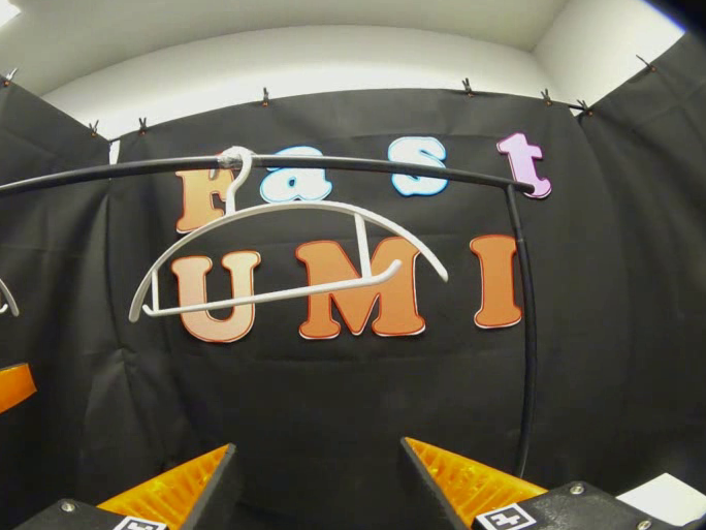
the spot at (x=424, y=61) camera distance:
1301 millimetres
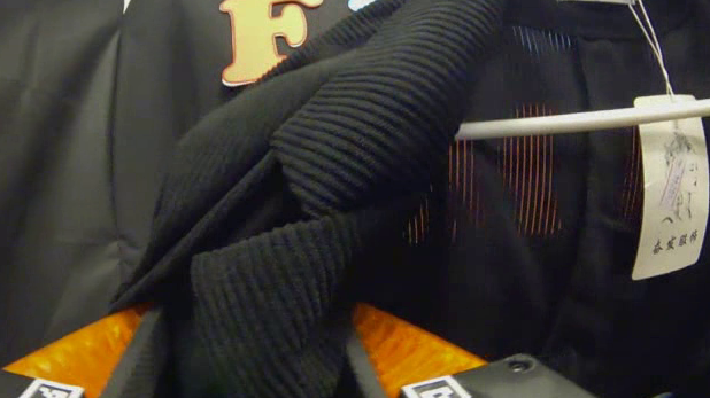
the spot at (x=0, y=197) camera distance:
464 millimetres
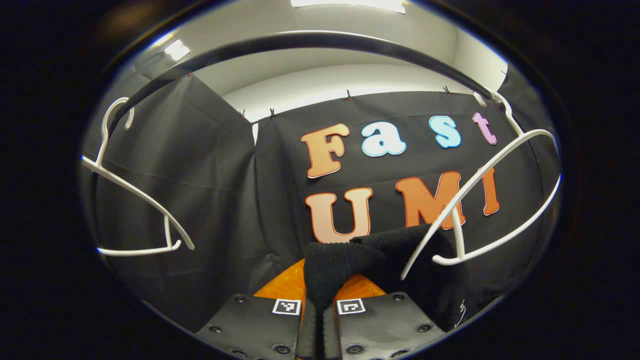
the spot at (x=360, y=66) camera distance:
1339 millimetres
